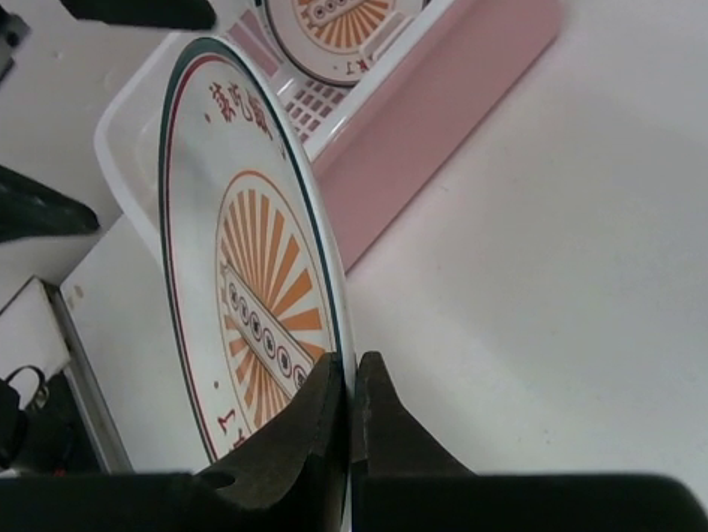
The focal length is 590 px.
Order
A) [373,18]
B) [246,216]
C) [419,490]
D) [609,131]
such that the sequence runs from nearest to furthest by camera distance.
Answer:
[419,490], [246,216], [609,131], [373,18]

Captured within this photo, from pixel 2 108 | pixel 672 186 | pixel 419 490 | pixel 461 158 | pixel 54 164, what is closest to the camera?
pixel 419 490

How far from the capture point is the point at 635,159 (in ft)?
1.52

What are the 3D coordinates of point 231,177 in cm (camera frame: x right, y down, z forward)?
(-4.4, -3.1, 21.4)

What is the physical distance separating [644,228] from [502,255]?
0.11m

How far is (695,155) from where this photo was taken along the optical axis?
17.33 inches

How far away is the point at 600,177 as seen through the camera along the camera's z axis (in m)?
0.47

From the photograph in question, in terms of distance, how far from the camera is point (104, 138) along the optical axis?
61.9 cm

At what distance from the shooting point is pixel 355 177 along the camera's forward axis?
1.592ft

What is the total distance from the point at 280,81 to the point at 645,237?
18.03 inches

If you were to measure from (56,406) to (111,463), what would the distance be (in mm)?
146

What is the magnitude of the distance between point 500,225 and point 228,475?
45.7 centimetres

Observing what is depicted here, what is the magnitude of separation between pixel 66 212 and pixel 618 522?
0.635 ft

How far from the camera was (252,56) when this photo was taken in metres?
0.68

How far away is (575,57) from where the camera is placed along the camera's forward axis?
0.54 meters

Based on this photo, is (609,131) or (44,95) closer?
(609,131)

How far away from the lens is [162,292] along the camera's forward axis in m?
0.71

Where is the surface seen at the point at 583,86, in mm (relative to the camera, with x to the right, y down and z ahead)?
(203, -159, 521)

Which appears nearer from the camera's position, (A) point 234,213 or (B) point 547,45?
(A) point 234,213

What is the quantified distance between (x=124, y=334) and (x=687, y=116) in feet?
2.06

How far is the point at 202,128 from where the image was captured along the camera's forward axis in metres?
0.22

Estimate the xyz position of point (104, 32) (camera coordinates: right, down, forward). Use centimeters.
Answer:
(-30.8, -28.7, 74.6)

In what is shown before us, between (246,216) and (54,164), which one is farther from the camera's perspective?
(54,164)
